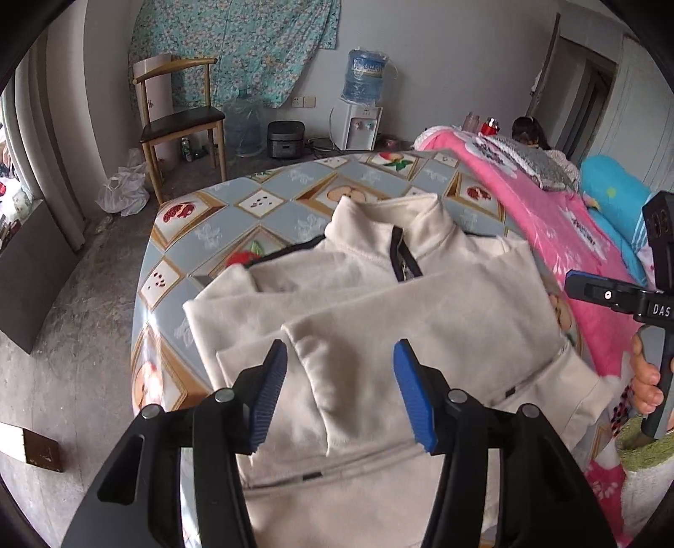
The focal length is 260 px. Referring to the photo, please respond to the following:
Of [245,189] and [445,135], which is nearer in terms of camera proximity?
[245,189]

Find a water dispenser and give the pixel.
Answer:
(358, 114)

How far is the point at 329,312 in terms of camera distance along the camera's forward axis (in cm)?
25.7

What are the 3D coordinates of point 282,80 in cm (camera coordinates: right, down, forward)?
(-35.7, -133.5, 128.6)

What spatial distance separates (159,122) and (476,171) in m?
1.36

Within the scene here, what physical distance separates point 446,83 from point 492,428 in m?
2.43

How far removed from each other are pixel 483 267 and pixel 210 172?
59.83 inches

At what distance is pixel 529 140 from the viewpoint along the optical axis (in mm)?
1053

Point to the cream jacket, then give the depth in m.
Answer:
(379, 329), 0.264 m

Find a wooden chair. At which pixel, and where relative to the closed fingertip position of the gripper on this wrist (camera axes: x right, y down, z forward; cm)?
[181, 122], offset (-69.7, -75.6, 70.8)

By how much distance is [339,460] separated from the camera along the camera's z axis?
0.18 metres

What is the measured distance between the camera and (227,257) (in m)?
0.32

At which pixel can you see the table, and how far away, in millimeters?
(236, 211), 377 millimeters

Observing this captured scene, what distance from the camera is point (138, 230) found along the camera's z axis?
0.95m

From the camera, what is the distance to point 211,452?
50mm

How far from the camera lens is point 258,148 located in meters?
1.48

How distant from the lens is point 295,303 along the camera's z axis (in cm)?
26.5

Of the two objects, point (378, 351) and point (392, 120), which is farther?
point (392, 120)

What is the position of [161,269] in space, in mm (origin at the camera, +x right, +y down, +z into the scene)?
(-239, -19, 293)

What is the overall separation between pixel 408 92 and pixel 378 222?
76.81 inches

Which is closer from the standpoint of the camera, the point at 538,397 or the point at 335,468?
the point at 335,468
